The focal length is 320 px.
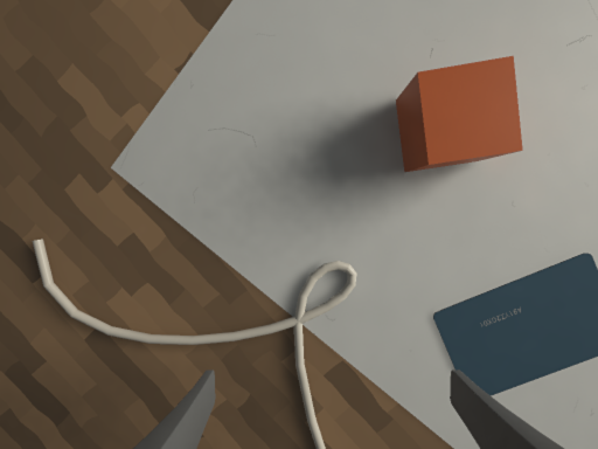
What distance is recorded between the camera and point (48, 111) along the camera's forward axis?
0.179 m

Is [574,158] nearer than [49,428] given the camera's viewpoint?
Yes

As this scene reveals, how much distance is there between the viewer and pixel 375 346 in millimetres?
178

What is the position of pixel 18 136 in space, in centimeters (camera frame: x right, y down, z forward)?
(-15.7, -4.9, 18.1)

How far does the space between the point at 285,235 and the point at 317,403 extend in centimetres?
9.7

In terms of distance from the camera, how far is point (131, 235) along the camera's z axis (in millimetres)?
182

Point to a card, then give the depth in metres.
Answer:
[525,326], 0.172 metres

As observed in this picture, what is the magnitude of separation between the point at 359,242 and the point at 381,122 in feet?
0.210

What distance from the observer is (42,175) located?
7.16 inches

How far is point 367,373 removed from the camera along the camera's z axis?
17.9cm

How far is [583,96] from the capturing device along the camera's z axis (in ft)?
0.531

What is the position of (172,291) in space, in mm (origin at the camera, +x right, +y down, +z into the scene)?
(-71, 38, 183)

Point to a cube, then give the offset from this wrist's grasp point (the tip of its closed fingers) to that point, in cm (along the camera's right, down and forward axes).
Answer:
[459, 115], offset (5.2, -10.6, 0.5)

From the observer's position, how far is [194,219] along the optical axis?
17.8 centimetres

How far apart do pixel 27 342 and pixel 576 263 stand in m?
0.307

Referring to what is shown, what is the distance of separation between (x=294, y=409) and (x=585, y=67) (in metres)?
0.234

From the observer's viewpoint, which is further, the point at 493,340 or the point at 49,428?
the point at 49,428

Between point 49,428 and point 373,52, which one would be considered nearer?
point 373,52

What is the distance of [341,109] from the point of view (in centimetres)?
16.9
